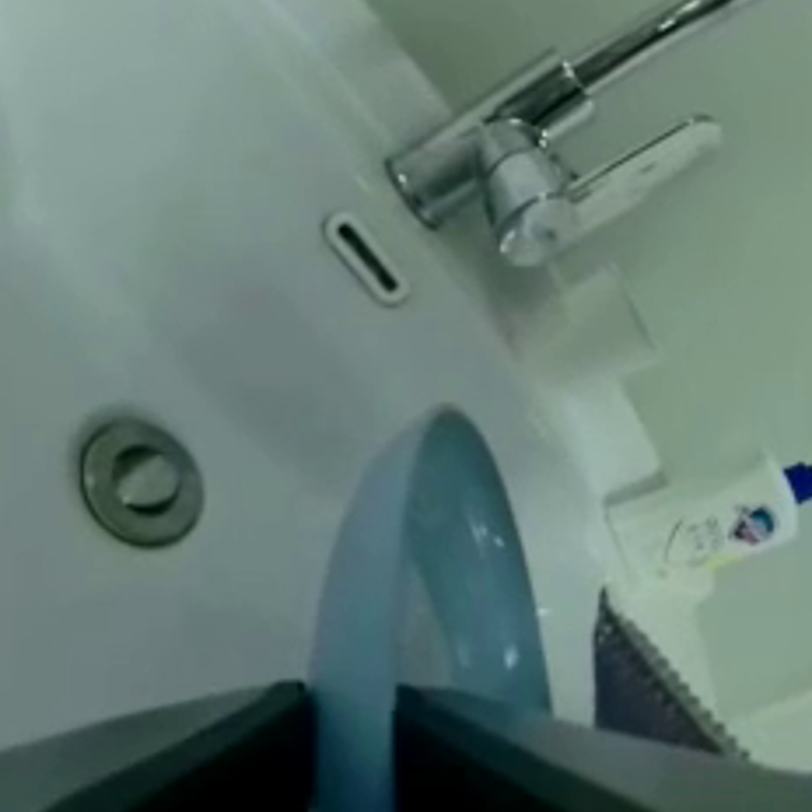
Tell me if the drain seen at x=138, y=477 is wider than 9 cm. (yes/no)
No
